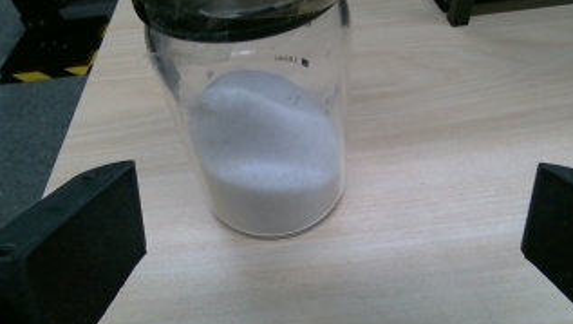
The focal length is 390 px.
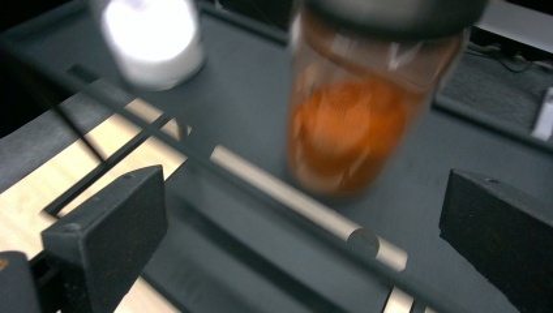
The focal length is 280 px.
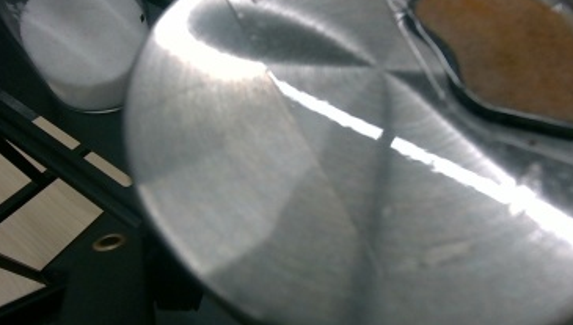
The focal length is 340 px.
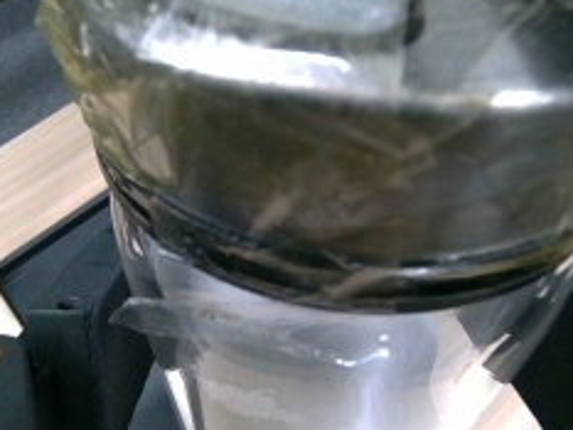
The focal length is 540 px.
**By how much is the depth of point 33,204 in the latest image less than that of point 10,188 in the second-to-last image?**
6.9 inches

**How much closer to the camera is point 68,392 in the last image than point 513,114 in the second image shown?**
55.4 inches

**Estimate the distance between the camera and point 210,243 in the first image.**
7.8 inches

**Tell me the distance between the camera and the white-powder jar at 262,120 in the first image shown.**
5.4 inches

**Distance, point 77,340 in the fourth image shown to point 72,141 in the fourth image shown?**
14.1 inches

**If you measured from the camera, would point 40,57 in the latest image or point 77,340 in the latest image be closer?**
Point 77,340 in the latest image

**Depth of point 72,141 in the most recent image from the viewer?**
15.6 inches

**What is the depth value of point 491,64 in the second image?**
68.0 inches

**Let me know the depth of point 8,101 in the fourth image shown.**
53.0 inches

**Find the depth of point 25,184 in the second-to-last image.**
21.5 inches

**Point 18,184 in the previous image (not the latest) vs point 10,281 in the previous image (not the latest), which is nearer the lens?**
Point 10,281 in the previous image (not the latest)

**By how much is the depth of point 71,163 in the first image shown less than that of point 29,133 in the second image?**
32.2 inches

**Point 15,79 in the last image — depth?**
54.7 inches

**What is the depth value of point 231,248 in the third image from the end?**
18.2 inches

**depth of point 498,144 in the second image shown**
11.7 inches

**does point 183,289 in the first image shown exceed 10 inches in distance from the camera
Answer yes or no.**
No

